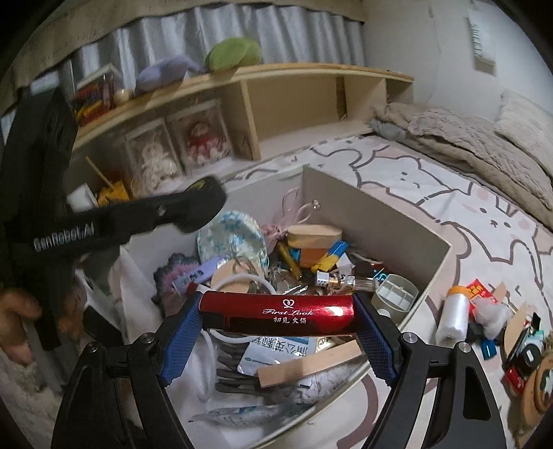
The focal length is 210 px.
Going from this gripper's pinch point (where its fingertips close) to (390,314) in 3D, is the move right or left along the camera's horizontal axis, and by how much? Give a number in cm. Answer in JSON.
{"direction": "right", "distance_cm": 12.2}

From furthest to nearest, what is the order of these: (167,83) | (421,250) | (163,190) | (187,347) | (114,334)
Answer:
(163,190)
(114,334)
(167,83)
(421,250)
(187,347)

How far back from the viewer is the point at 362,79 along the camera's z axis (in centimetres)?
76.1

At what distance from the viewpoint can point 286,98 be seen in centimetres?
77.9

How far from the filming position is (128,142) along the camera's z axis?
0.41m

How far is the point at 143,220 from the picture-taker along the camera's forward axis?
9.1 centimetres

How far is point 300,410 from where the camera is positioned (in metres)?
0.14

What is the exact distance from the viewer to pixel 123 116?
32.7cm

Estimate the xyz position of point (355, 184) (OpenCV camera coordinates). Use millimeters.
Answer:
(195, -134, 505)

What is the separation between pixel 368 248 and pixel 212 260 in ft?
0.72

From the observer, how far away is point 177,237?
0.887ft

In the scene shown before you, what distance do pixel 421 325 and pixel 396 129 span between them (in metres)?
0.77

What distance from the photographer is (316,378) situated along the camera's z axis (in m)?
0.16

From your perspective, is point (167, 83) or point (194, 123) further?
point (194, 123)

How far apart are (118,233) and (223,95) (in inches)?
24.03

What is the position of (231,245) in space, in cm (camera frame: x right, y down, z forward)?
(-6.4, 1.0, 28.8)

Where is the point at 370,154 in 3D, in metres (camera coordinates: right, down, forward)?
(0.305, -0.276, 0.625)

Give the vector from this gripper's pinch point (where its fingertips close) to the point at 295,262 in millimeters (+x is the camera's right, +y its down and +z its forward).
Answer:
(22, -2, 166)

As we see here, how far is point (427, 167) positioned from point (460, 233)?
12.48 inches

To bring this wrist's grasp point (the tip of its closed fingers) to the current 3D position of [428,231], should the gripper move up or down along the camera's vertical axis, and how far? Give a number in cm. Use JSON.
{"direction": "up", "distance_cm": 4.4}

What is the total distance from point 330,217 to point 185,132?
1.680ft

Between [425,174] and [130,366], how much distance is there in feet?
2.38

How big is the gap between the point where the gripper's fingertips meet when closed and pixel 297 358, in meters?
0.10

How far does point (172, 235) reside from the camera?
0.27 metres

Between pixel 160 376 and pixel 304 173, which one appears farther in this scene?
pixel 304 173

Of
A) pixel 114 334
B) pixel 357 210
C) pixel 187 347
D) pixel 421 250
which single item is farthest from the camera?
pixel 114 334

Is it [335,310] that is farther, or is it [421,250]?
[421,250]
